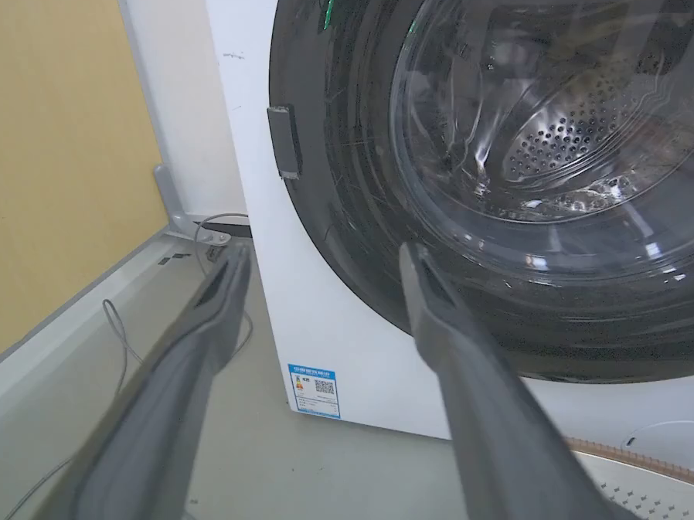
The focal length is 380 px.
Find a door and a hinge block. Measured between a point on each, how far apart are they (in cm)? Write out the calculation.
Door: pixel (345, 195), depth ≈ 34.1 cm
Hinge block: pixel (285, 142), depth ≈ 31.2 cm
Gap across the image ≈ 6.5 cm
Depth gap = 34.1 - 31.2 = 2.9 cm
Total distance = sqrt(gap across the image^2 + depth gap^2) = sqrt(6.5^2 + 2.9^2) = 7.1 cm
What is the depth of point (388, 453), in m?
0.541
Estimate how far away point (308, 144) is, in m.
0.317
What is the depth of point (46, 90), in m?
0.708
